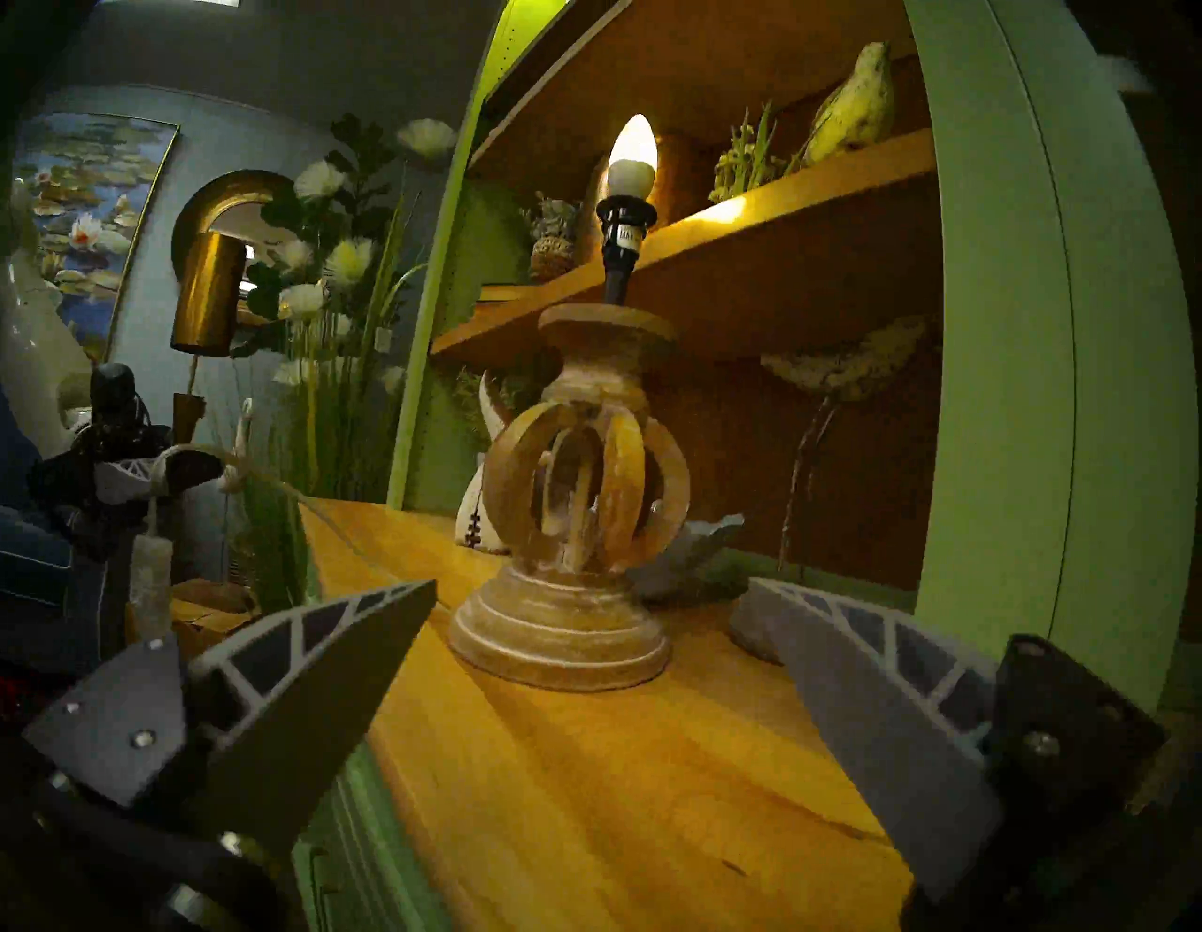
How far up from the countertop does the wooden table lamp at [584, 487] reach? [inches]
~13.3 inches
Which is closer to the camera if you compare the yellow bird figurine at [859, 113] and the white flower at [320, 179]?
the yellow bird figurine
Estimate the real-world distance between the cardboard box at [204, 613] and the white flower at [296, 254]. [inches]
~46.7 inches
